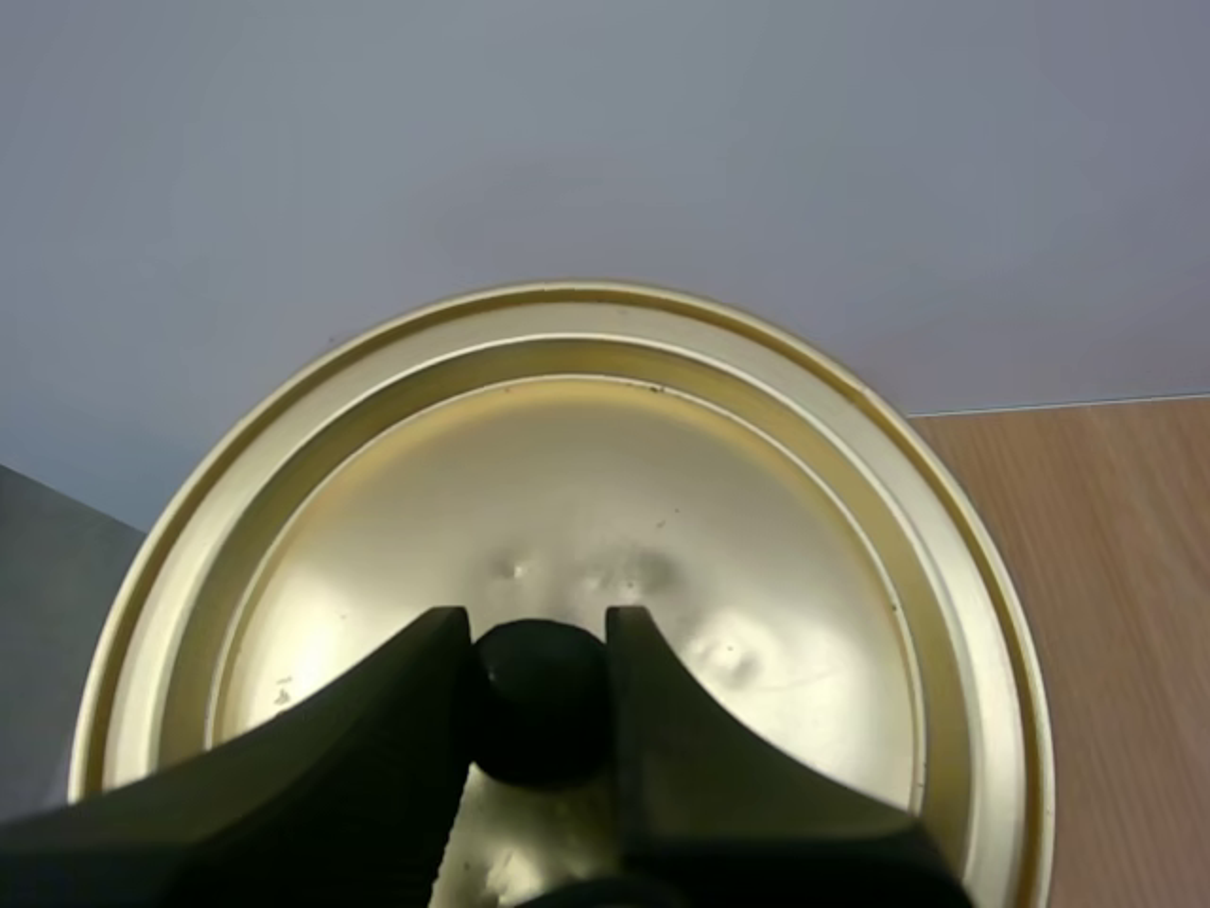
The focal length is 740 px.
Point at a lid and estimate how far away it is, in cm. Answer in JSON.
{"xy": [560, 453], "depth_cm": 15.3}
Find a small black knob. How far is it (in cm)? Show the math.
Pixel: (539, 729)
Edge pixels: (540, 619), (540, 785)
Size in pixels = 785 - 619 = 166 px
True size ≈ 2.5 cm
Distance from the camera = focal length × true size / size in pixels = 740 × 2.5 / 166 = 11.1 cm
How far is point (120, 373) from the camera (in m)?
0.312
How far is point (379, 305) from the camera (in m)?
0.267
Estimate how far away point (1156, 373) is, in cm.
29.1
